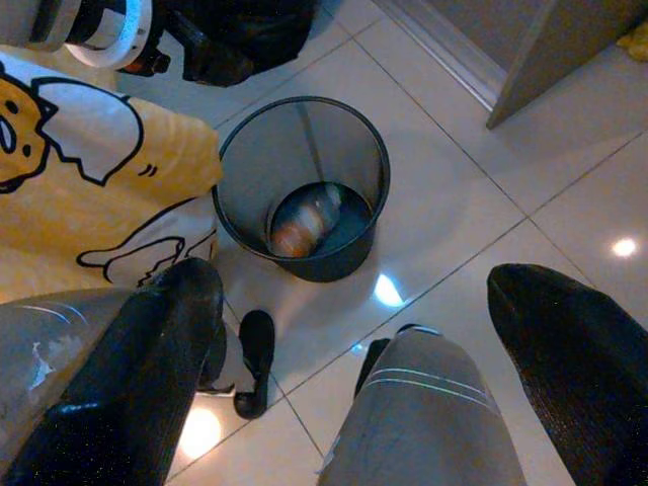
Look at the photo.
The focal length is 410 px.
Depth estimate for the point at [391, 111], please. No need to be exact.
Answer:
82 cm
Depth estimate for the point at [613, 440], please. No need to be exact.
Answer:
6 cm
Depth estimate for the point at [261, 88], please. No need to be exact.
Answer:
88 cm
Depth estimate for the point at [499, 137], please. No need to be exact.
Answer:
78 cm
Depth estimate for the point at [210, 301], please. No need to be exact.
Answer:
9 cm
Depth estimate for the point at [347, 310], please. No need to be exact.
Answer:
73 cm
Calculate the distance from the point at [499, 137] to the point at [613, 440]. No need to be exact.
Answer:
80 cm
